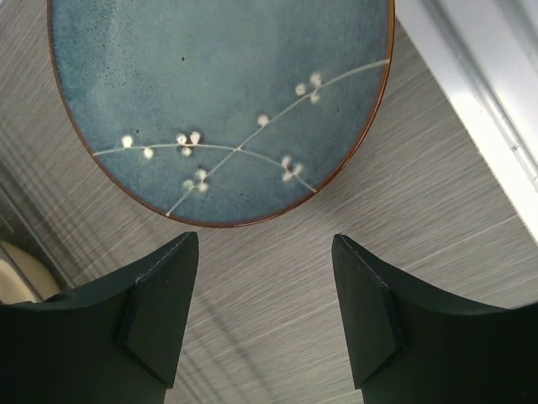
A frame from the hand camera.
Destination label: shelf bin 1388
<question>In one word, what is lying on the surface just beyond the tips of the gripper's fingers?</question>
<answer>Plate</answer>
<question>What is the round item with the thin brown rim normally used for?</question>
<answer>serving food</answer>
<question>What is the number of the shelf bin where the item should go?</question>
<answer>The item should go in shelf bin 1388.</answer>
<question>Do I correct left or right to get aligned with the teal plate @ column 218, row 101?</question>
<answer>left</answer>
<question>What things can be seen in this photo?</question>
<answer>There is a blue-green plate with a white branch pattern, a grey wood-grain surface, two black gripper fingers, a pale metallic strip and part of a beige object at the left edge.</answer>
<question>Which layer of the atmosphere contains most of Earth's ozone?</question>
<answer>the stratosphere</answer>
